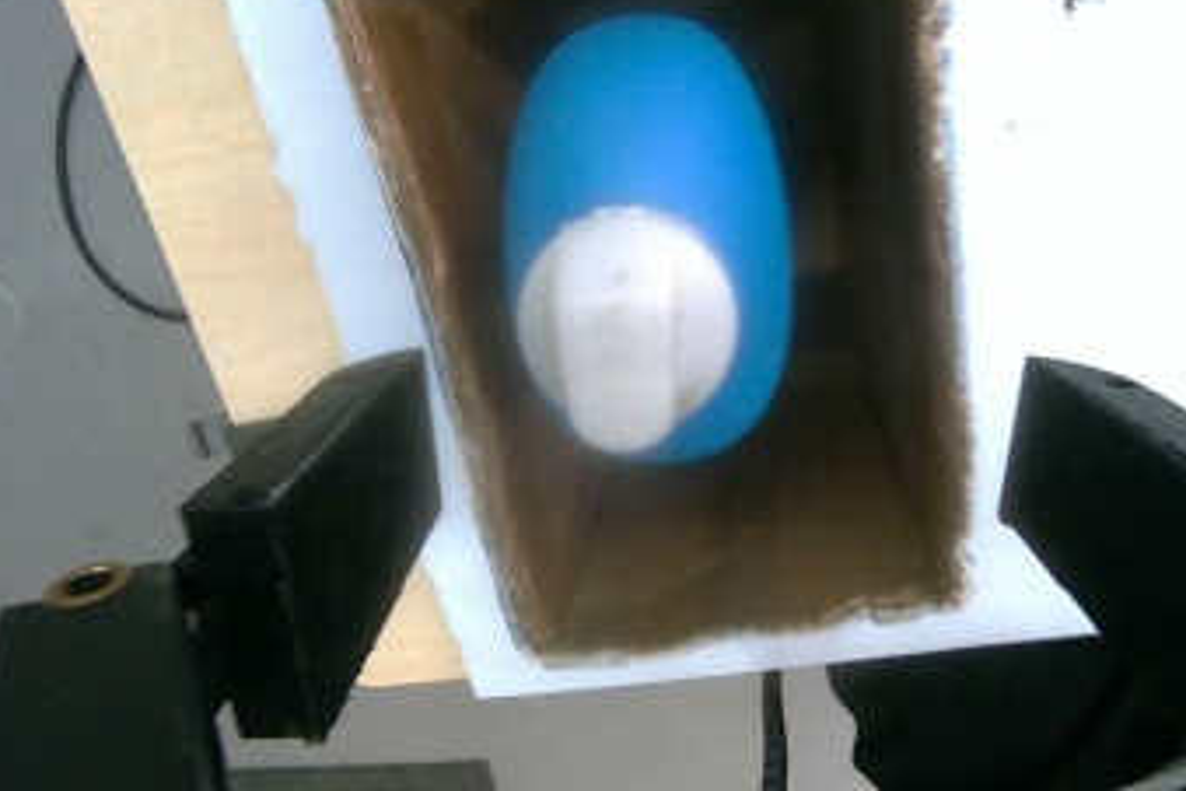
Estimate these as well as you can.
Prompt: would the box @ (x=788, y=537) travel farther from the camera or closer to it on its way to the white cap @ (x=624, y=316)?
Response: closer

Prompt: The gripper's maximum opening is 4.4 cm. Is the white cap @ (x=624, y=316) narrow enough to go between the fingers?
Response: yes

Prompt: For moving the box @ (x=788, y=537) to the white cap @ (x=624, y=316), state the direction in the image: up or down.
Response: up

